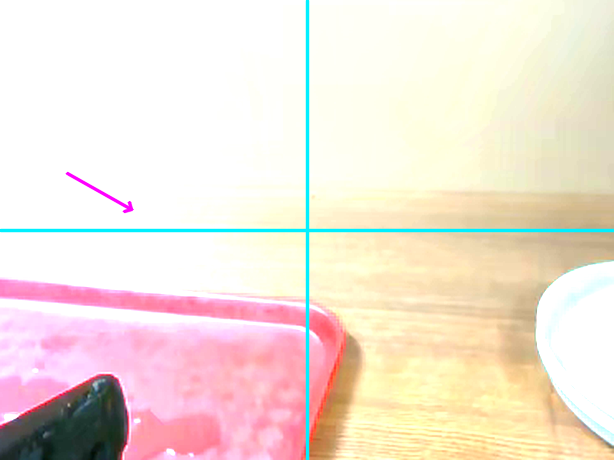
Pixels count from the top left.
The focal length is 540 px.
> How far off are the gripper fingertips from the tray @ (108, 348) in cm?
36
